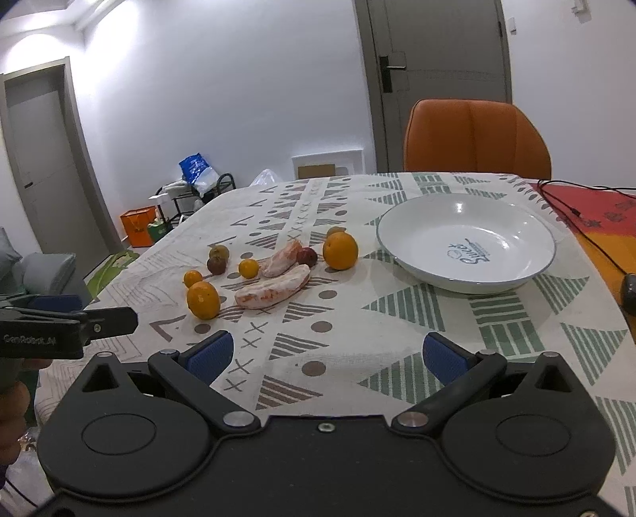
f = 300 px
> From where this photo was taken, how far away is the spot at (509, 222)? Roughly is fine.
approximately 33 cm
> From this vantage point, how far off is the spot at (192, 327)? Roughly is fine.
approximately 29 cm
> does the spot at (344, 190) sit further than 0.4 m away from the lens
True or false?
true
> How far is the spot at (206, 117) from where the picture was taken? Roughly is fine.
approximately 179 cm
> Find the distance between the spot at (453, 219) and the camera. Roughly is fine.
approximately 37 cm
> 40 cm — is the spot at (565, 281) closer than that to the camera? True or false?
true
